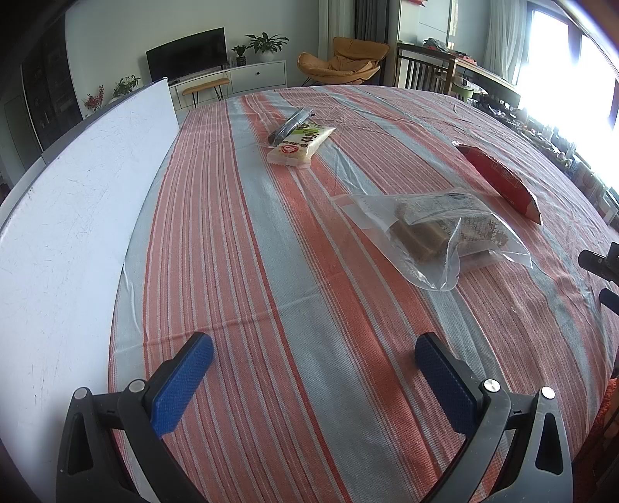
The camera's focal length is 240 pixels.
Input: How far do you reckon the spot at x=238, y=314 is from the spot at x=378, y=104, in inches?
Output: approximately 16.3 inches
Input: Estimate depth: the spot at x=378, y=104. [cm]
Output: approximately 34.2 centimetres
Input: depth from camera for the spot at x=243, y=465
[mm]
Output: approximately 74 millimetres
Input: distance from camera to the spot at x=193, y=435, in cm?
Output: approximately 8.0 centimetres
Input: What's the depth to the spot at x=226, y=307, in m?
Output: approximately 0.121 metres
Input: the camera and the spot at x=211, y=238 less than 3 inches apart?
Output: no
